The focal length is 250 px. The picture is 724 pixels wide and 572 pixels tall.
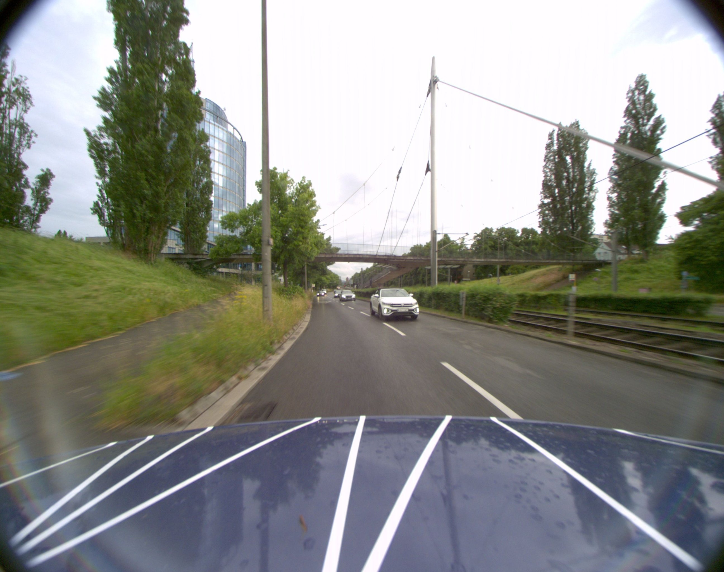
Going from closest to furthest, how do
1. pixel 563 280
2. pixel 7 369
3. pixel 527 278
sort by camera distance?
pixel 7 369
pixel 563 280
pixel 527 278

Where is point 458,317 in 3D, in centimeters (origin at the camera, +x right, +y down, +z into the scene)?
(459, 140, 1223)

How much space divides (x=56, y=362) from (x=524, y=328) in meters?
14.4

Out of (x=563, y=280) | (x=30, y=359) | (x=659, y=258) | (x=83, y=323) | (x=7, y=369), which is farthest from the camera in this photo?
(x=563, y=280)

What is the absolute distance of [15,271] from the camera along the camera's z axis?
7.66 metres

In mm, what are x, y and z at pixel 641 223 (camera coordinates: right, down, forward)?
(39129, -9237, 35748)

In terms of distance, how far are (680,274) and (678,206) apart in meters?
9.12

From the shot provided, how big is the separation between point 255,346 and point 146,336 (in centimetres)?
433

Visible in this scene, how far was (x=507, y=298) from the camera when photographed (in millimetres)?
10023

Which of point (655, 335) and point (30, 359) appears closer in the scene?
point (30, 359)

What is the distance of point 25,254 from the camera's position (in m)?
9.07

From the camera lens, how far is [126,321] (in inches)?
291

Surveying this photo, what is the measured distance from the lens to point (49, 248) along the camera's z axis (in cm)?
1177

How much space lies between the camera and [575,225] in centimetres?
5051

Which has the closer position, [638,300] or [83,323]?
[83,323]

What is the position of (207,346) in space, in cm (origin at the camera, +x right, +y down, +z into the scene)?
(-260, 96, 425)

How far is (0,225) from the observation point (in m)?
23.3

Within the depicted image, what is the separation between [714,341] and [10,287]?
19.0m

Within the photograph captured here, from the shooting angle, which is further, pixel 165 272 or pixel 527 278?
pixel 527 278

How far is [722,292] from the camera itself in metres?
24.9

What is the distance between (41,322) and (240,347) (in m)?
4.90

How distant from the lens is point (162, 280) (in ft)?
46.0

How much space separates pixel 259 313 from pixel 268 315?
99 centimetres
